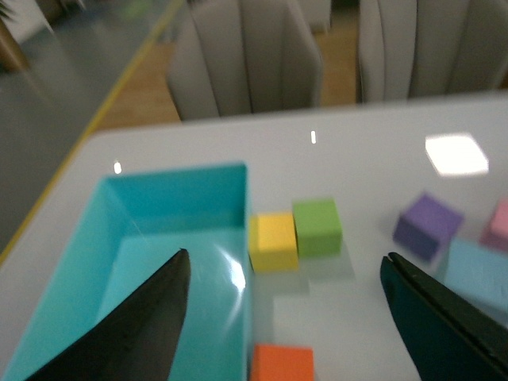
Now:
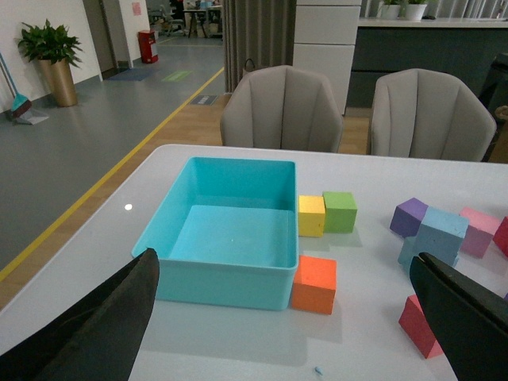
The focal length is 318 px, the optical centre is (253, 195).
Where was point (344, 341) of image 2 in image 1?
out of view
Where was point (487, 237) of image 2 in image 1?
out of view
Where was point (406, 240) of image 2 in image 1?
hidden
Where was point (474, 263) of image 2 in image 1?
out of view
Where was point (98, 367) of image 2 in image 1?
on the gripper
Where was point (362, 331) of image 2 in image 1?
out of view
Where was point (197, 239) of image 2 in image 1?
hidden
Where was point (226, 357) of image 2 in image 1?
out of view
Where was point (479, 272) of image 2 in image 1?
out of view
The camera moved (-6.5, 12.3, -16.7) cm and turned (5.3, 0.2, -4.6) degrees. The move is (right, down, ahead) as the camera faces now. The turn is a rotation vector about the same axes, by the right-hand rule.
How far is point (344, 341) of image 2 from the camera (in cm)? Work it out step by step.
Match in image 1: out of view, so can't triangulate
Estimated depth: about 43.9 cm
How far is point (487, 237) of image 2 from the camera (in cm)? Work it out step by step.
Match in image 1: out of view, so can't triangulate
Estimated depth: about 55.0 cm
